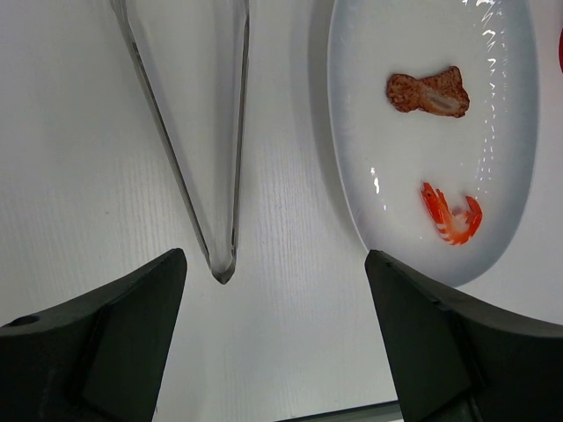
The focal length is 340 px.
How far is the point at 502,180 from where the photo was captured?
332mm

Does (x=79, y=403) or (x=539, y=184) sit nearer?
(x=79, y=403)

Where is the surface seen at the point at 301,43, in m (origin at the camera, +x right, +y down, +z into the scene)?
(0.016, -0.144, 0.288)

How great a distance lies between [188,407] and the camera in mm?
337

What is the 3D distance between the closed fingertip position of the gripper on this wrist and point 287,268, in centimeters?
18.1

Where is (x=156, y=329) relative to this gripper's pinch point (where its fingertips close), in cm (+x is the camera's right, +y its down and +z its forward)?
(-4.0, 1.9, -3.5)

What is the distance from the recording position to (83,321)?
7.3cm

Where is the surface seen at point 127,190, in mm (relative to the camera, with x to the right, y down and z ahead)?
(-130, -20, 286)

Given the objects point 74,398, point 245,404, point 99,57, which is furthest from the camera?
point 245,404

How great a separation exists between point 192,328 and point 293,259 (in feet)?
0.377

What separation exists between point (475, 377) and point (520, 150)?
0.327m

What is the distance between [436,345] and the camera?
0.286 ft

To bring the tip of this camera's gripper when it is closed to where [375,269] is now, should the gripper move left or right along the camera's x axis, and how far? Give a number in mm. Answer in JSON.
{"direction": "right", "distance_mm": 41}

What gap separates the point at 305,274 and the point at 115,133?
208mm

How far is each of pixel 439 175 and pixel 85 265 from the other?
333mm

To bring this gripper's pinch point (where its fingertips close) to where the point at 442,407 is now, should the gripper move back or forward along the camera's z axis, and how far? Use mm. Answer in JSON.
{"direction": "back", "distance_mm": 64}

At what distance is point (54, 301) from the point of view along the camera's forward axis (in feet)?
0.963

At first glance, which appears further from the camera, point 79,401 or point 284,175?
point 284,175

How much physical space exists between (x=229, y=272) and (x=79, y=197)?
0.141 m

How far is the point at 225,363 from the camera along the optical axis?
335mm

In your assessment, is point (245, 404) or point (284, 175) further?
point (245, 404)

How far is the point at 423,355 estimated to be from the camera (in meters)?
0.095

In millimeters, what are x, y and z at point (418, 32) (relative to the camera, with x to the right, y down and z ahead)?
(119, -159, 298)

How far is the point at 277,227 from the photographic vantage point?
31.6 centimetres

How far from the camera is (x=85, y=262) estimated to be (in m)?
0.292

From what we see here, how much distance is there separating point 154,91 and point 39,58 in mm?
85

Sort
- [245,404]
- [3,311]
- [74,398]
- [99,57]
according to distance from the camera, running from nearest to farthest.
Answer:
1. [74,398]
2. [99,57]
3. [3,311]
4. [245,404]
